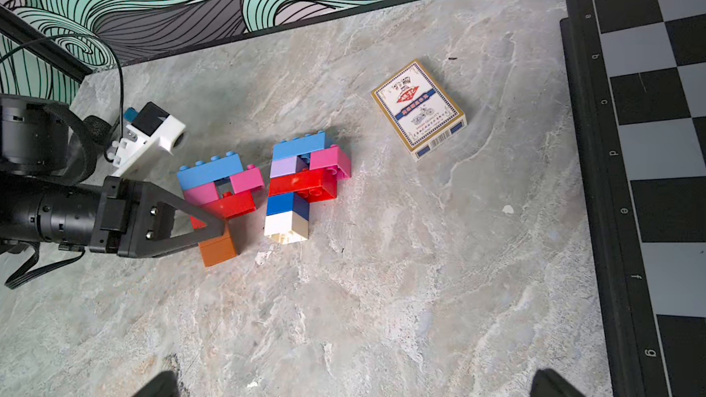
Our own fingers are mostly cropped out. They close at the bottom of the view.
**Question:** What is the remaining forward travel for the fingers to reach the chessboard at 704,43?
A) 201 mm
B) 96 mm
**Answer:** A

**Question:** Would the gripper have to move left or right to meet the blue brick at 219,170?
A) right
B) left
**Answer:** B

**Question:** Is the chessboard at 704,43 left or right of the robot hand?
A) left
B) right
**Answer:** B

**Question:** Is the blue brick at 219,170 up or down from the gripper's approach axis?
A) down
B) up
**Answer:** A

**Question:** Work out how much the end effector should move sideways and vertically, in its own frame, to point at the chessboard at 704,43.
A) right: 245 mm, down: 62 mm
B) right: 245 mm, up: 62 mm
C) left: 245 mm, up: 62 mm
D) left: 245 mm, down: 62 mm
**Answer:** B

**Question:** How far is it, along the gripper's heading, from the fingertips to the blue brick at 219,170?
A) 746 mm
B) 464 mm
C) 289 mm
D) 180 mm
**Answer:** C

